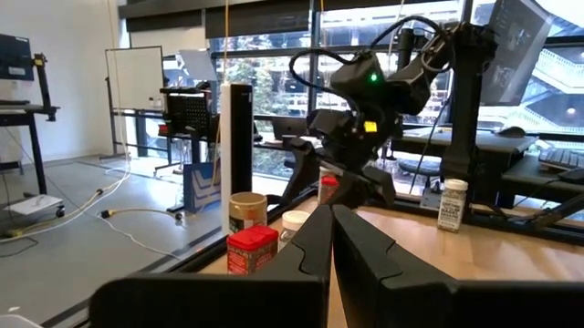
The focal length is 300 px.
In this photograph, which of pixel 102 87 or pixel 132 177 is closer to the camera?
pixel 132 177

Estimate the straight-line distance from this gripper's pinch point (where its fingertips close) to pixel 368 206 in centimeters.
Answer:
68.2

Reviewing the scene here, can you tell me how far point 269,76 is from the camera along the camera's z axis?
3768 mm

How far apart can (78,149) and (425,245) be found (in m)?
5.133

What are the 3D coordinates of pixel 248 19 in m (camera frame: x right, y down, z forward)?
(-0.587, -1.883, 3.745)

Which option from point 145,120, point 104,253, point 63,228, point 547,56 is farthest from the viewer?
point 145,120

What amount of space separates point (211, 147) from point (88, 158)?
2760mm

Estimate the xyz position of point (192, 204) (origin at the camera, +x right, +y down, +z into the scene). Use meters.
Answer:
(-1.038, 0.378, 2.985)

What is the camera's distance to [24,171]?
359.3 cm

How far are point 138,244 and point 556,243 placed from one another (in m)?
2.478

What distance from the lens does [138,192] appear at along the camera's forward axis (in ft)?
11.277

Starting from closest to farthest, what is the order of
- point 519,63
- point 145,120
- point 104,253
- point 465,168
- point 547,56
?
point 465,168 < point 519,63 < point 104,253 < point 547,56 < point 145,120

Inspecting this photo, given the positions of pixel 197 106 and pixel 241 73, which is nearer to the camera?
pixel 197 106

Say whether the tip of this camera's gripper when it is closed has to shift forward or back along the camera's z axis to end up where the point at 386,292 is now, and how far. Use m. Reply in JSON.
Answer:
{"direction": "back", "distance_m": 0.054}

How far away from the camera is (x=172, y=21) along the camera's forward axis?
4178 mm

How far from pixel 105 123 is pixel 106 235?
282.4cm

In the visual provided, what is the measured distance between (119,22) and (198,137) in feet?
10.399

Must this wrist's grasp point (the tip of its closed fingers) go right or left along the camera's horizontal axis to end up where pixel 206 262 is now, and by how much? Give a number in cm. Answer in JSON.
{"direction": "left", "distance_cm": 15.0}

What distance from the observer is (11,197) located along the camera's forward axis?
2771 mm

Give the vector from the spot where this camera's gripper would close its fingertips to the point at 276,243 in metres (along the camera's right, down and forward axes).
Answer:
(-0.036, 0.089, 0.306)

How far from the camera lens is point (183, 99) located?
2.636m

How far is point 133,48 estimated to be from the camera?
3759 mm

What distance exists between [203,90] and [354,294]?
8.919ft

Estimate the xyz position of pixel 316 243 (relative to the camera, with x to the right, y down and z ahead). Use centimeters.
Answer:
(0.5, 1.9, 7.3)

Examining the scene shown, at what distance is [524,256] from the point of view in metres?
0.532

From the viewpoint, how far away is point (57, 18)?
3879 mm

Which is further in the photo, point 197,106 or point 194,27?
point 194,27
